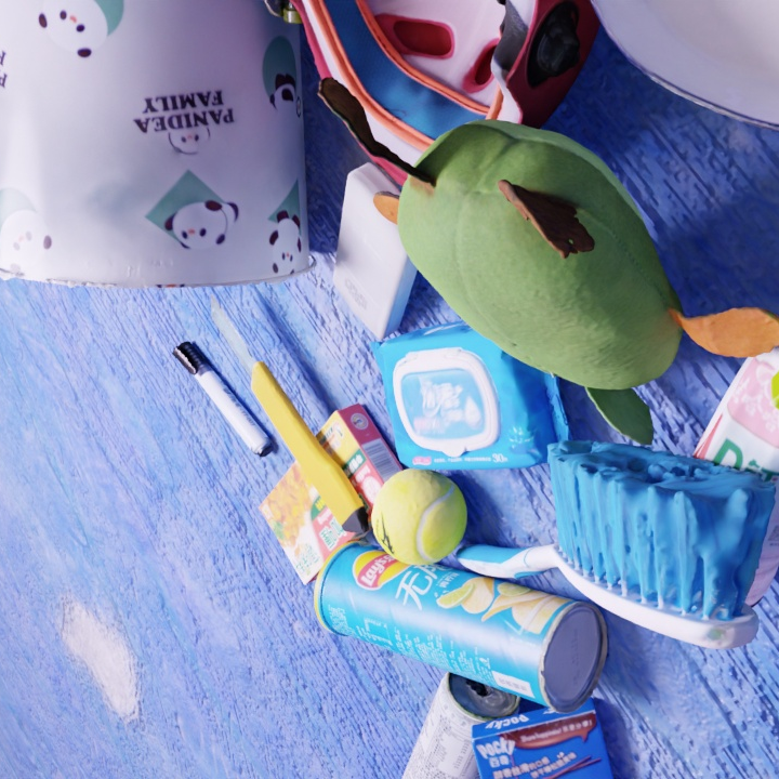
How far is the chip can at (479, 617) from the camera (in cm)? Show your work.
Edges: (322, 571), (602, 669)
True size across the view ~ 20.3 cm
Apparent size = sqrt((602 - 322)**2 + (669 - 571)**2) = 297 px
Focal length ~ 990 px
Distance from the camera = focal length * true size / apparent size = 990 * 20.3 / 297 = 67.7 cm
